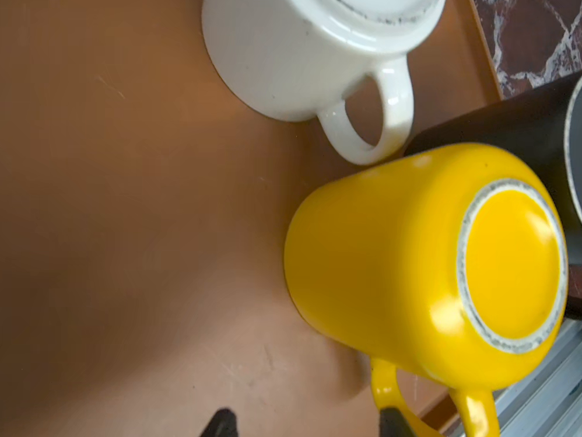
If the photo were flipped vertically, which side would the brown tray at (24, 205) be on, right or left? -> left
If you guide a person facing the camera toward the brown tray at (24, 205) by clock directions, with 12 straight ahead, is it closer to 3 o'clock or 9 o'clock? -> 3 o'clock
